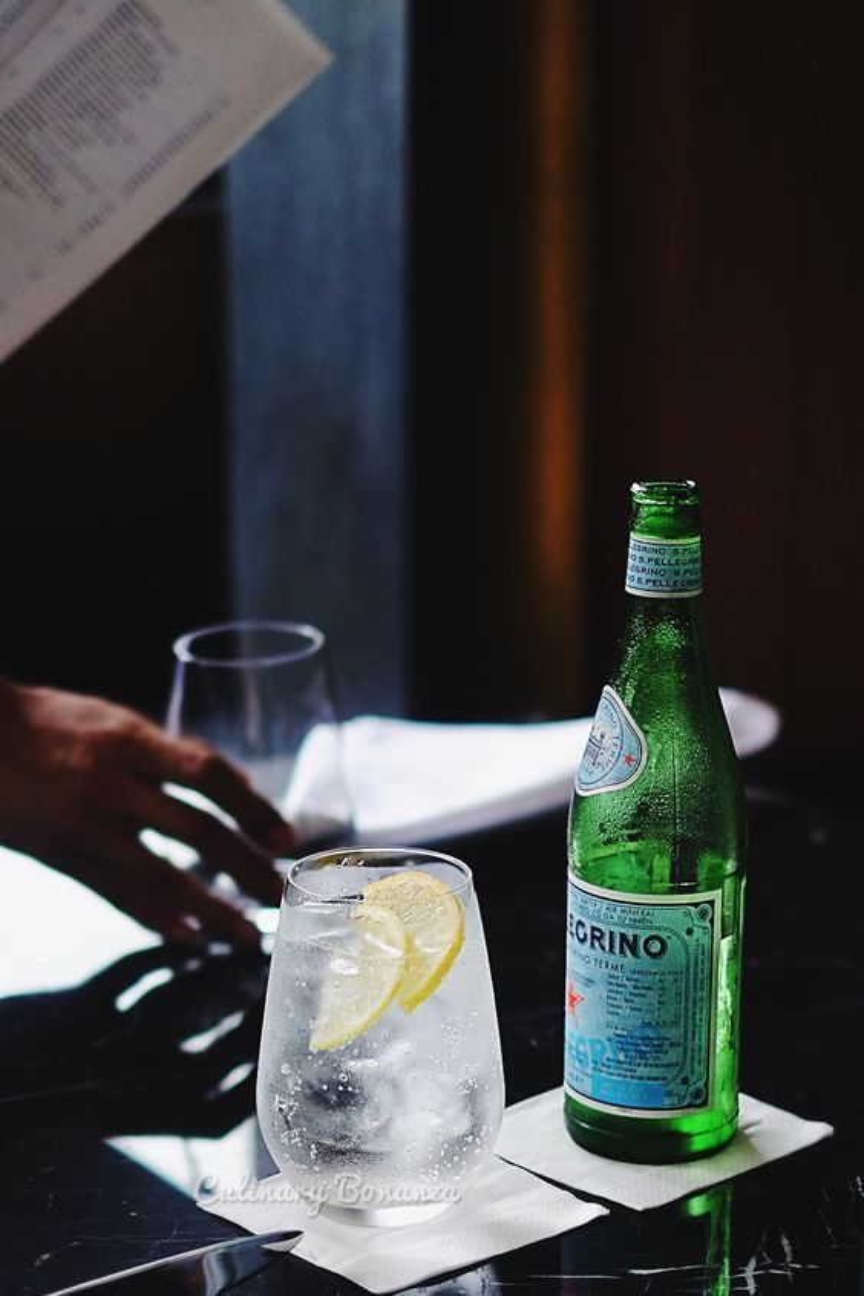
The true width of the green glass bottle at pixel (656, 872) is 61 millimetres.
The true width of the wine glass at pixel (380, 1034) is 77 millimetres.
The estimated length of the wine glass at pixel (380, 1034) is 123 millimetres.
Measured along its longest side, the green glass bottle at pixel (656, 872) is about 238 millimetres.
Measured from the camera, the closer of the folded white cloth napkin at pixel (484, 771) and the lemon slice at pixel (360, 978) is the lemon slice.
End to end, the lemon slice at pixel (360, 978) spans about 52 millimetres.
